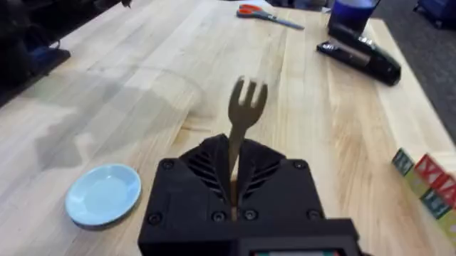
**What would a ruler say the black stapler at (349, 47) is, lengthwise?**
6 inches

**I want to know how far the black stapler at (349, 47) is from the camera.**
22 inches

